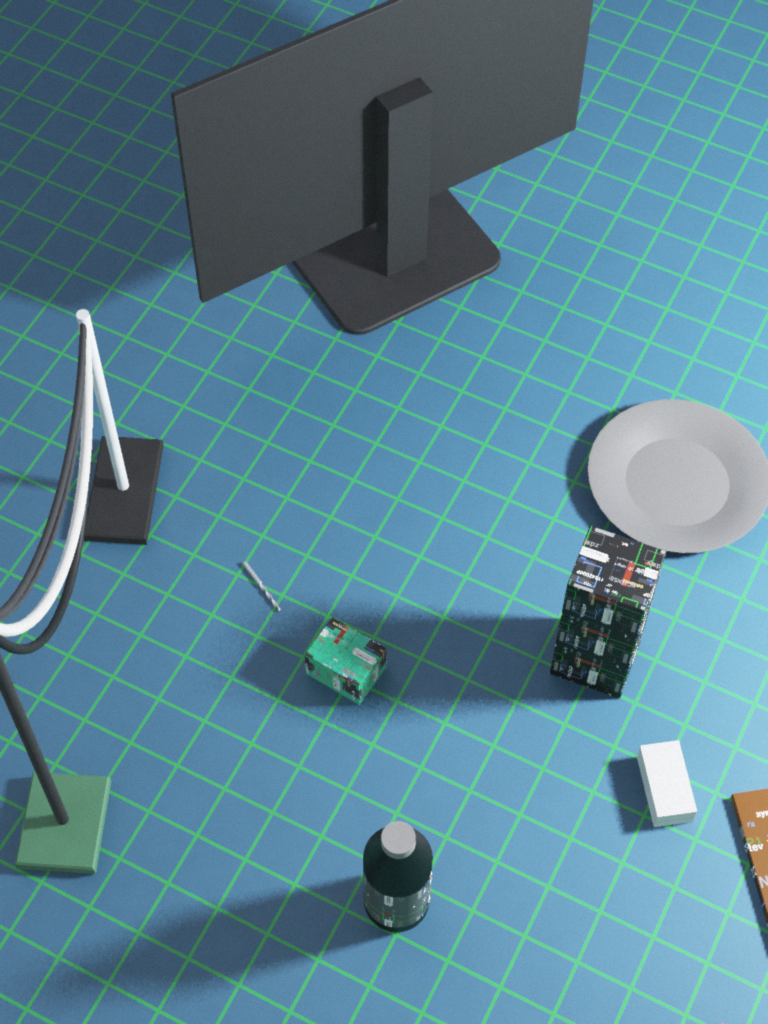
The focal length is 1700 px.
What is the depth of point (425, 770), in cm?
169.5
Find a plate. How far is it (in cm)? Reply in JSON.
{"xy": [679, 476], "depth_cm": 187.5}
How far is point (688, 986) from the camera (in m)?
1.582
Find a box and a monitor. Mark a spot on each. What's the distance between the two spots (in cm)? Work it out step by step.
Box: at (345, 660), depth ≈ 170.9 cm
Monitor: at (373, 148), depth ≈ 186.0 cm
Gap in the image plane ≈ 54.8 cm
Depth gap = 186.0 − 170.9 = 15.1 cm
Distance = √(gap in the image plane² + depth gap²) = √(54.8² + 15.1²) = 56.8 cm
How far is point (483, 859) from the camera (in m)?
1.646
